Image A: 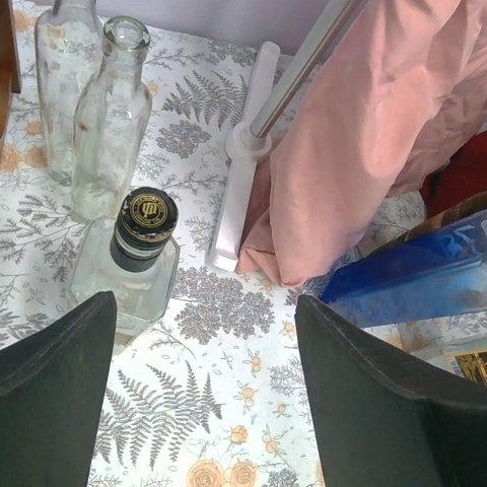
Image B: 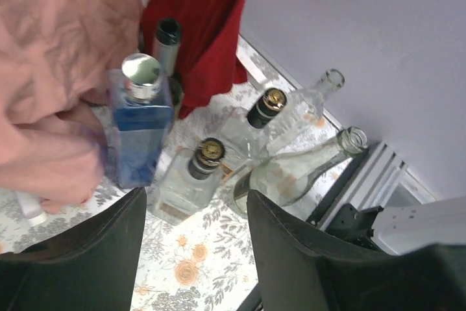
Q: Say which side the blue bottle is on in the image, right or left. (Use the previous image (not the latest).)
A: right
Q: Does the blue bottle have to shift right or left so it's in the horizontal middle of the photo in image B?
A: right
